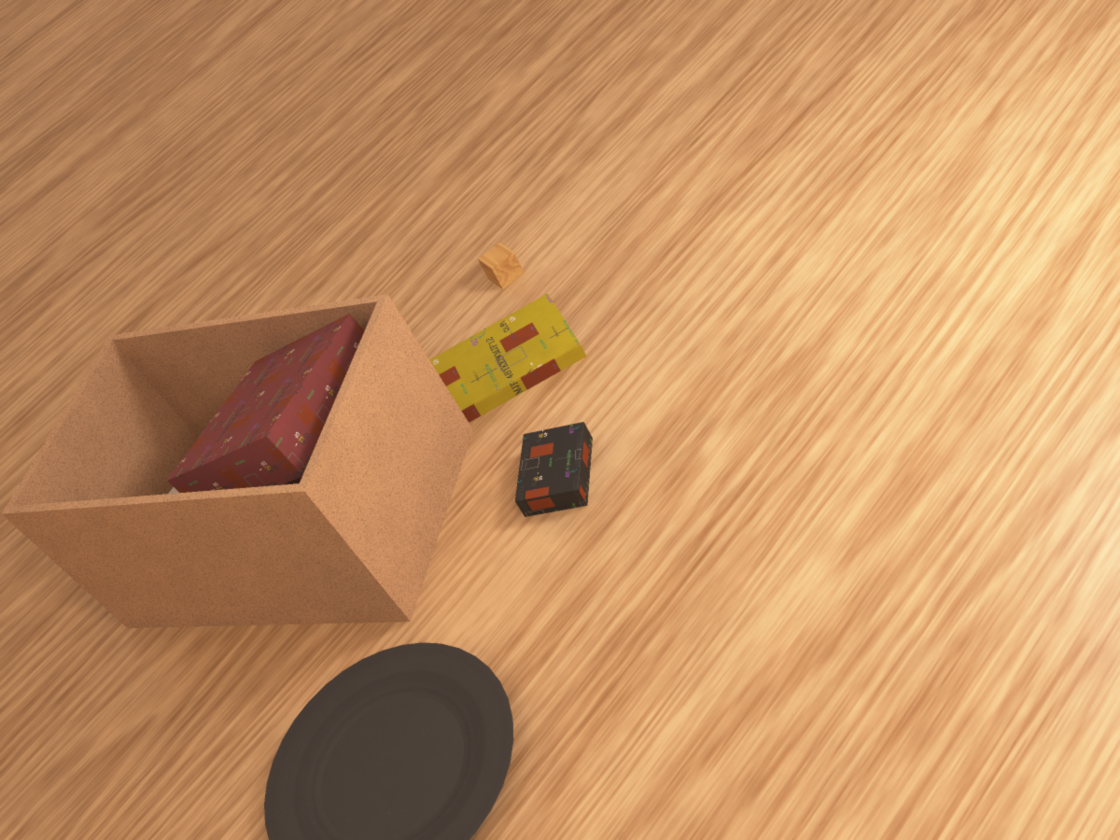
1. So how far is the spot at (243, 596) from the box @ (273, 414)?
0.8 feet
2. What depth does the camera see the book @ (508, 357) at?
4.8 feet
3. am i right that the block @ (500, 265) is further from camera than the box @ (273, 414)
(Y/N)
Y
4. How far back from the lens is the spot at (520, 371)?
4.7 feet
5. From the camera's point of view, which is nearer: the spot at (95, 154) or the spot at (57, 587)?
The spot at (57, 587)
